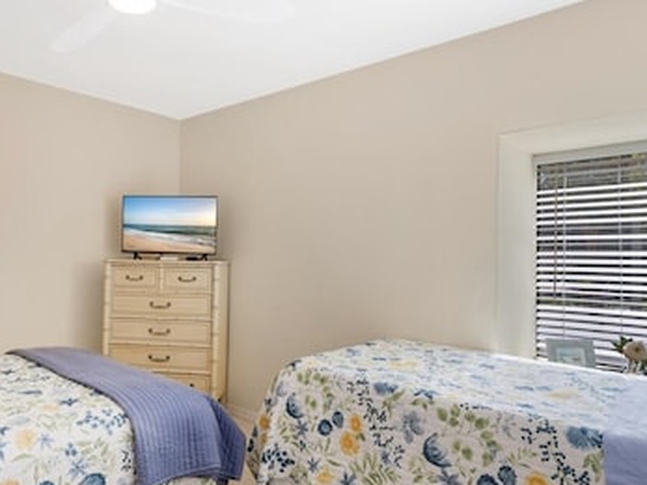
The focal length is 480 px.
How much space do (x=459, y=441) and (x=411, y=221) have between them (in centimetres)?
142

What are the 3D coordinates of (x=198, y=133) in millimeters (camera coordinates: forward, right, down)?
(3799, -1040, -887)

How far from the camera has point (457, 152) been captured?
2672 mm

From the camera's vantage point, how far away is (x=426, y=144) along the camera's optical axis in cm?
277

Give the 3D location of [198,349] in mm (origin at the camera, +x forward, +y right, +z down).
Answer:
(3230, -887, 742)

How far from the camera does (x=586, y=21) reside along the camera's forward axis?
2359 mm

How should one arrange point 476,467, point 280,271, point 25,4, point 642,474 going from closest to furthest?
1. point 642,474
2. point 476,467
3. point 25,4
4. point 280,271

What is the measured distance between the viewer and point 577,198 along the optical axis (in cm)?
284

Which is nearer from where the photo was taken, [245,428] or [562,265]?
[562,265]

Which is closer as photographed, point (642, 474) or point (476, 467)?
point (642, 474)

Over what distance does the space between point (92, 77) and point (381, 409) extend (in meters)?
2.71

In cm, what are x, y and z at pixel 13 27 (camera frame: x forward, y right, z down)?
(226, -160, -111)

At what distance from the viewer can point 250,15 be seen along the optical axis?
7.54ft

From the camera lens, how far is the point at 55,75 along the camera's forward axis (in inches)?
115

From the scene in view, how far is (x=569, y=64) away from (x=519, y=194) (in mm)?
654

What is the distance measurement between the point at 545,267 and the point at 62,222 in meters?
3.05

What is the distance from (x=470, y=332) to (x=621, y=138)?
1.18 metres

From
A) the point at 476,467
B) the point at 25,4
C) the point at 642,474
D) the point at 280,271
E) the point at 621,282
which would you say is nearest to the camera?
the point at 642,474

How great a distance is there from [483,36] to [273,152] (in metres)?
1.45

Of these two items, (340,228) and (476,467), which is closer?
(476,467)

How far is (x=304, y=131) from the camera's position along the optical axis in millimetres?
3222

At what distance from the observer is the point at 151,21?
2.31 metres

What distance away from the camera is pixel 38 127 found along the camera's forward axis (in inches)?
118
